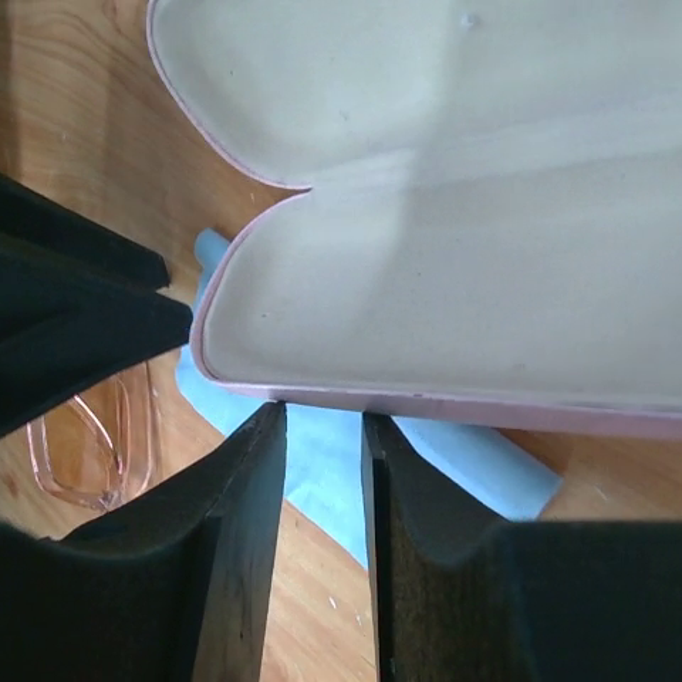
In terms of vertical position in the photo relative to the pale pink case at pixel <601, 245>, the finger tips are further down.
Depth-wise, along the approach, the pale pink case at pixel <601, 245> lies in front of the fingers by 1.2 centimeters.
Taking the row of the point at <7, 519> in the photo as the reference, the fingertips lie above it.
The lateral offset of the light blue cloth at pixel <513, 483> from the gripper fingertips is 4.8 centimeters right.
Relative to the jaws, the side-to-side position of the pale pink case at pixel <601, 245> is 5.7 centimeters right.
